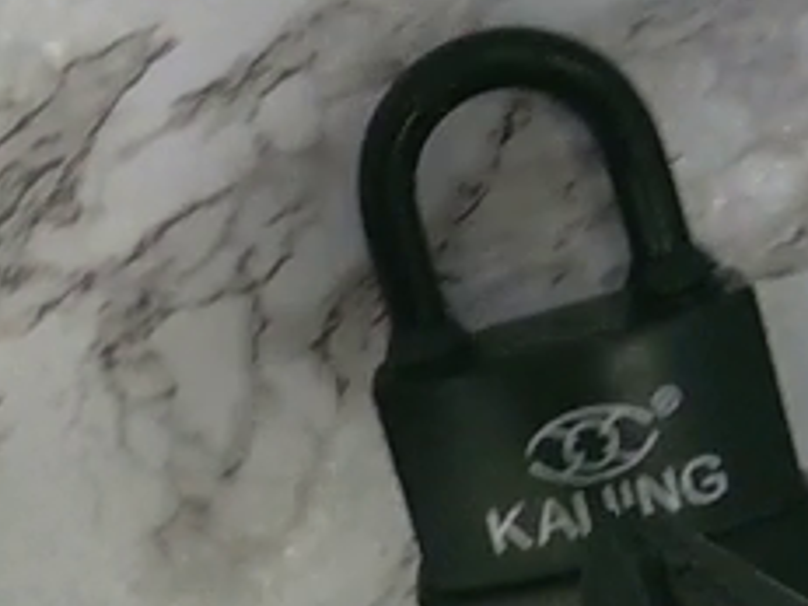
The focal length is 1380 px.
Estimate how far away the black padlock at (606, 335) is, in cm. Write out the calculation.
Real size ≈ 5.1 cm
Opposite edges: (379, 405), (754, 291)
Size in the image = √((754 - 379)² + (405 - 291)²) = 392 px
Depth = focal length × real size / size in the image = 1380 × 5.1 / 392 = 18.0 cm
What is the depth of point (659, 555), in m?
0.13
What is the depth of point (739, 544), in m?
0.18
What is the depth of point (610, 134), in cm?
18.2
